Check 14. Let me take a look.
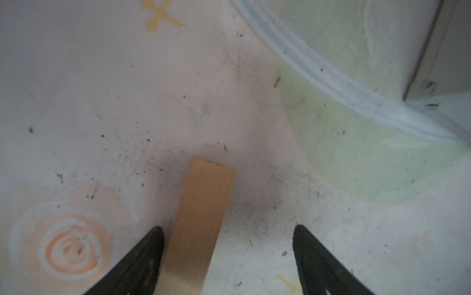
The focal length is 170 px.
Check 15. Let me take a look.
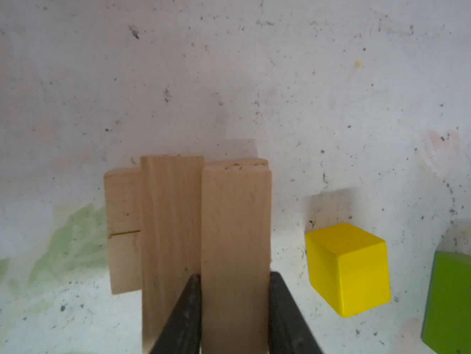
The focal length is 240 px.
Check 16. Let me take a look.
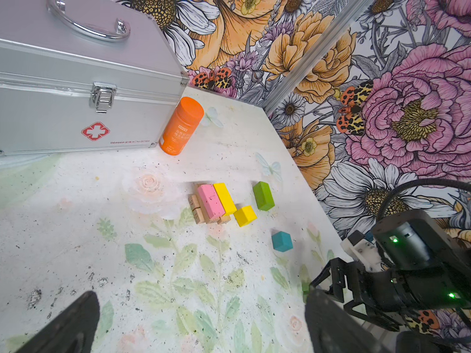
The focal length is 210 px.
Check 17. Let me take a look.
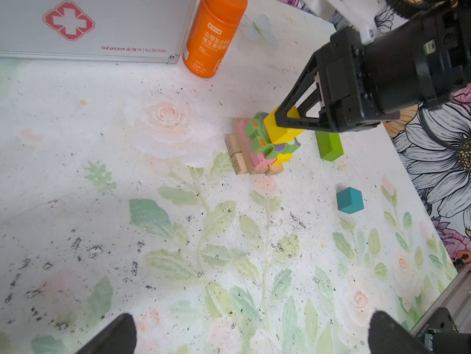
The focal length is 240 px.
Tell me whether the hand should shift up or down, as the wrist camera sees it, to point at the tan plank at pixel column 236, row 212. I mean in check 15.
Up, in its own frame.

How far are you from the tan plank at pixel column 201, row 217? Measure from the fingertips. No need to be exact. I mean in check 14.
Around 2 cm to the tan plank at pixel column 201, row 217.

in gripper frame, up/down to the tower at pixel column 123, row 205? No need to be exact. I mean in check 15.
Moving 2 cm up aligns it.

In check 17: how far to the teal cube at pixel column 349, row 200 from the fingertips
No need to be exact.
The teal cube at pixel column 349, row 200 is 35 cm away.

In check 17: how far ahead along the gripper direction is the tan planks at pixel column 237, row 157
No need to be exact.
Around 25 cm forward.

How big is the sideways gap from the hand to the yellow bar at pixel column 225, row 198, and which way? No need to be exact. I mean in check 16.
It's 4 cm to the right.

